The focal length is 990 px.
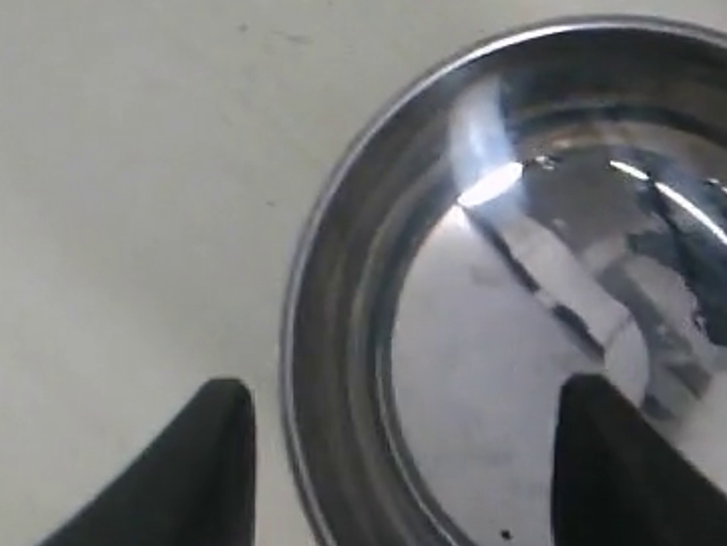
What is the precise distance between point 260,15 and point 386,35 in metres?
0.03

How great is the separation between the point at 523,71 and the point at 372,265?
55 mm

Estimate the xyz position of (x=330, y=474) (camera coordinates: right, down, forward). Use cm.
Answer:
(-0.6, 3.8, 19.4)

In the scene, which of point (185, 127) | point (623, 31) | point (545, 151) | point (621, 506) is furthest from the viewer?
point (185, 127)

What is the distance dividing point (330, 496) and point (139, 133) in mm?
108

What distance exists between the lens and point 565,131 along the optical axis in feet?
0.70

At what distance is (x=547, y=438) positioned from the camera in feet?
0.82

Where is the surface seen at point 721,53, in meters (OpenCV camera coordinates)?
(0.070, -0.043, 0.189)

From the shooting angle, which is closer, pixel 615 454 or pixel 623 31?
pixel 615 454

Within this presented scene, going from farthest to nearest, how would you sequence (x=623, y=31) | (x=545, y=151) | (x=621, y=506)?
(x=545, y=151), (x=623, y=31), (x=621, y=506)

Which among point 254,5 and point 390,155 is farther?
point 254,5

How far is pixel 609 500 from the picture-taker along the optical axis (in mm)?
95

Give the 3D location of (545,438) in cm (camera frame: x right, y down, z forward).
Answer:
(4.5, 4.1, 24.9)

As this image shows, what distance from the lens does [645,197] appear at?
0.22m

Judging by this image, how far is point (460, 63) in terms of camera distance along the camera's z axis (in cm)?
19.3

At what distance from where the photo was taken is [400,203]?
0.22m

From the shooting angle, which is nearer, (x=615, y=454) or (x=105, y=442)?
(x=615, y=454)

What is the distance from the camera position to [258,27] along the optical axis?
0.26m

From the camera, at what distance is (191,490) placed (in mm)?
91

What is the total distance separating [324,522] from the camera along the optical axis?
0.18 meters

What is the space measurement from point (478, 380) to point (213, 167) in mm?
84

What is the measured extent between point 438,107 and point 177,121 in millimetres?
78
